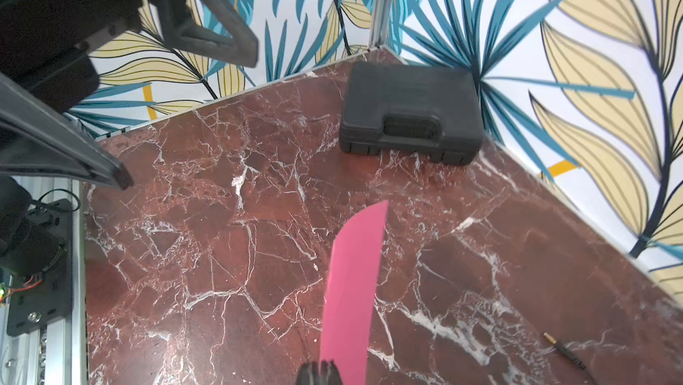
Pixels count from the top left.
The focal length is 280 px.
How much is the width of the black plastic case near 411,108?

Around 224 millimetres

